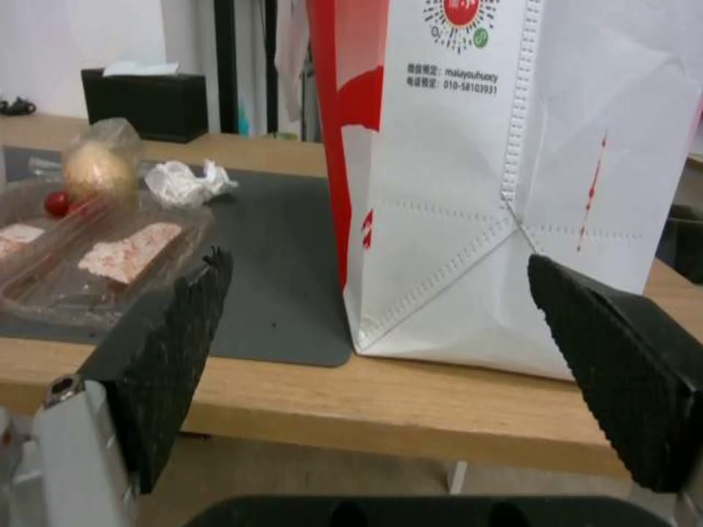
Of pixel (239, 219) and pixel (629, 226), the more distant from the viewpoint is pixel (239, 219).
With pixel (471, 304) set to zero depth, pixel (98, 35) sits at 55.6 centimeters.
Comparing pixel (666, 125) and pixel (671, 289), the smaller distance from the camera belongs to pixel (666, 125).
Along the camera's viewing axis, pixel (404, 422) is 23.8 centimeters out.
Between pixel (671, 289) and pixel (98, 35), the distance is 112.9 centimeters.
